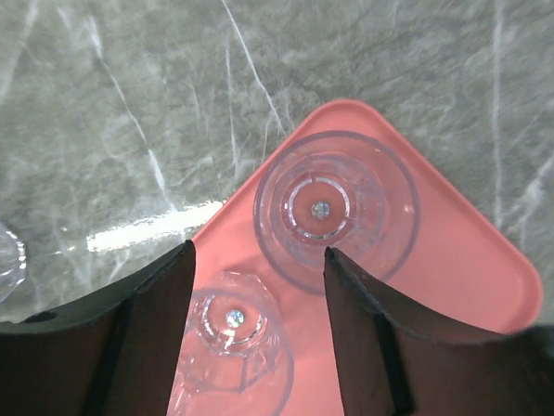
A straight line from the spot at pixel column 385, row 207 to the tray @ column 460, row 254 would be 2.6 inches long.
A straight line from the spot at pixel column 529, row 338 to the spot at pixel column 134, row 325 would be 3.2 inches long.
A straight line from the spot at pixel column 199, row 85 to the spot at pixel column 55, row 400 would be 9.7 inches long.
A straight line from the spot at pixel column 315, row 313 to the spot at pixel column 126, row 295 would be 8.0 inches long.
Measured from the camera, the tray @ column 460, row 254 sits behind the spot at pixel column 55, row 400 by 8.3 inches.
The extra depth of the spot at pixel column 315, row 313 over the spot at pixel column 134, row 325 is 7.3 inches.
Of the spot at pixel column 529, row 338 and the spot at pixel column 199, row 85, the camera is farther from the spot at pixel column 199, row 85.
